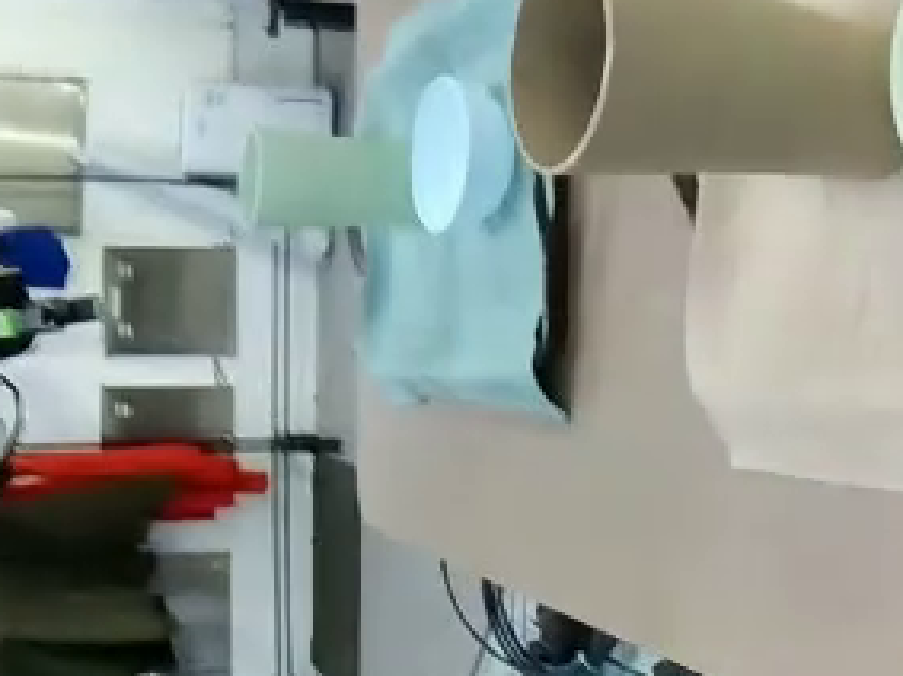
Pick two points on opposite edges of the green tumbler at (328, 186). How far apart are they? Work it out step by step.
Real span ~ 7.4 cm
Edge pixels: (328, 138), (328, 224)
Apparent span = 224 - 138 = 86 px
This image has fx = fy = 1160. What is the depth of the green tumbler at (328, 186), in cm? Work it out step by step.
Distance from the camera = focal length * real span / apparent span = 1160 * 7.4 / 86 = 99.8 cm
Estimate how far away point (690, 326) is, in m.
0.579
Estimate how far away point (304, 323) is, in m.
4.830
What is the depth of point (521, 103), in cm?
45.8
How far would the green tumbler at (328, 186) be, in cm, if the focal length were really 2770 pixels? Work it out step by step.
Distance from the camera = focal length * real span / apparent span = 2770 * 7.4 / 86 = 238.3 cm
